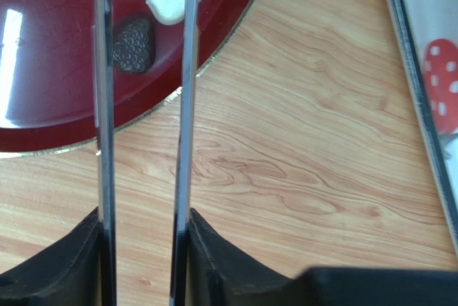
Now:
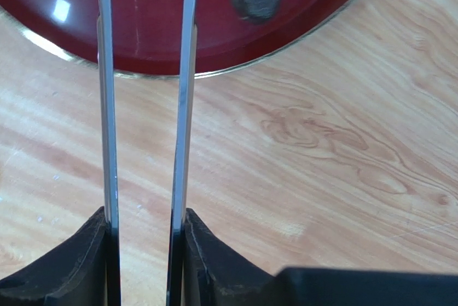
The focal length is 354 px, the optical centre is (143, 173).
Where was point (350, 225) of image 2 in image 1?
[286, 251]
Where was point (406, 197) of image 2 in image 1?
[337, 215]
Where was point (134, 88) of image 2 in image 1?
[28, 157]
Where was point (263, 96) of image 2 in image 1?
[165, 143]
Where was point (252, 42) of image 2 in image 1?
[137, 94]
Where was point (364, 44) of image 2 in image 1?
[259, 74]
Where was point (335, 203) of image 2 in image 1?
[265, 233]
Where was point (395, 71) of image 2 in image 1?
[297, 96]
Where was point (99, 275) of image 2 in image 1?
on the gripper
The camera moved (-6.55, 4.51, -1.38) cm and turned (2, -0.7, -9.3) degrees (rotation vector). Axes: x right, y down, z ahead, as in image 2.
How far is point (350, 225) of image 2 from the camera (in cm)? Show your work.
Match in image 1: (286, 251)
Lens distortion: small
Without the rotation = (286, 251) rotated by (-2, 0.7, 9.3) degrees = (277, 287)
Shift in x = 277 − 350 = -73 px
Pixels from centre = 277 − 143 = 134 px
Depth = (focal length × move right − pixels from centre × move ahead) ÷ shift = (354 × (-6.55) − 134 × (-1.38)) ÷ (-73) = (-2318.7 − (-184.92)) ÷ (-73) = -2133.78 ÷ (-73) = 29.2 cm
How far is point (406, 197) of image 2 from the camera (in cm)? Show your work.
Match in image 1: (337, 215)
Lens distortion: small
Without the rotation = (337, 215) rotated by (-2, 0.7, 9.3) degrees = (333, 259)
Shift in x = 333 − 406 = -73 px
Pixels from centre = 333 − 143 = 190 px
Depth = (focal length × move right − pixels from centre × move ahead) ÷ shift = (354 × (-6.55) − 190 × (-1.38)) ÷ (-73) = (-2318.7 − (-262.2)) ÷ (-73) = -2056.5 ÷ (-73) = 28.2 cm
